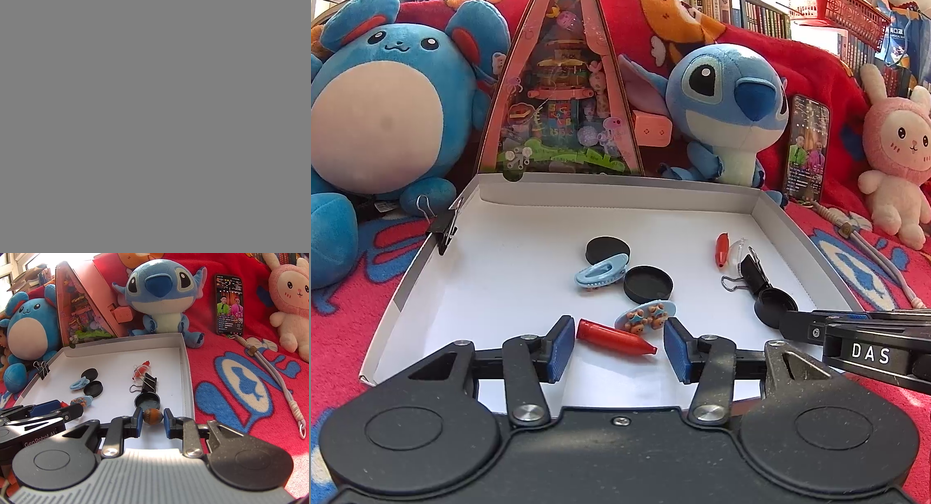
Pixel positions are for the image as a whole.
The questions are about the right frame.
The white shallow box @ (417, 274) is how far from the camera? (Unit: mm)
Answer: 156
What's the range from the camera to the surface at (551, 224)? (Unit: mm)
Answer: 259
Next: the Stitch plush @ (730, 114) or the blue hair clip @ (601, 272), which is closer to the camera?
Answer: blue hair clip
